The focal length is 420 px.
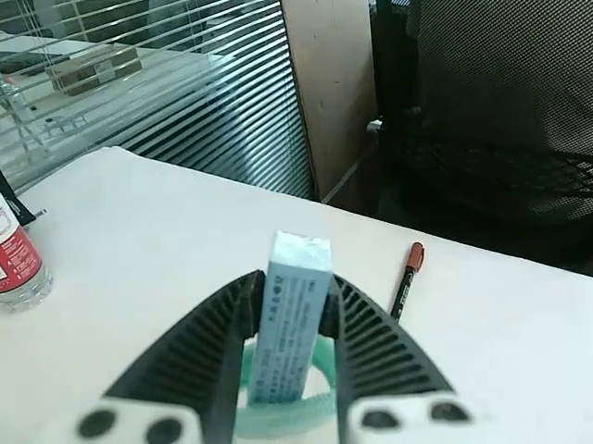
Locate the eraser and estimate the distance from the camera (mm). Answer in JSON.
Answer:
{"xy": [295, 314], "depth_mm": 124}

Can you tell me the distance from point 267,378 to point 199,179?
1.631 feet

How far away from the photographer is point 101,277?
0.462 m

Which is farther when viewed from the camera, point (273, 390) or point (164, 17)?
point (164, 17)

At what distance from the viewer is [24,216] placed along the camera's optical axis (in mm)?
518

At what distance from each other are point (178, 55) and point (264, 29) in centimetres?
29.2

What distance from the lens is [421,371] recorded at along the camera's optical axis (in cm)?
8.9

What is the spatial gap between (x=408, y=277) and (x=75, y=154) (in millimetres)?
609

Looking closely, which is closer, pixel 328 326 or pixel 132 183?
pixel 328 326

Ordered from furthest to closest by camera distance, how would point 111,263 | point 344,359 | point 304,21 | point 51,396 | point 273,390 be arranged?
point 304,21
point 111,263
point 51,396
point 273,390
point 344,359

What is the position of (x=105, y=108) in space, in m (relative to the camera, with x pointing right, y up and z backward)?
(-0.376, 0.214, -0.789)

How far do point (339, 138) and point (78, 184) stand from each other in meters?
1.051

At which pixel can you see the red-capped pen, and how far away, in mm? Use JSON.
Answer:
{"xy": [405, 278], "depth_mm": 421}

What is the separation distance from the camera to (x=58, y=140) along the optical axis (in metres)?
0.713

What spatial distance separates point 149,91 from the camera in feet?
2.863

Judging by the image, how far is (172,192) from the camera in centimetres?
57.9

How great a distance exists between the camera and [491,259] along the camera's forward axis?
44.6cm

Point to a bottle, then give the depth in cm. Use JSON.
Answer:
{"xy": [18, 259], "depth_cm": 41.4}

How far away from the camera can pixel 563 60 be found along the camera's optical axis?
0.574 metres

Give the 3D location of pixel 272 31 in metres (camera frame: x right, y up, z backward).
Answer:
(-0.087, 0.513, -1.128)
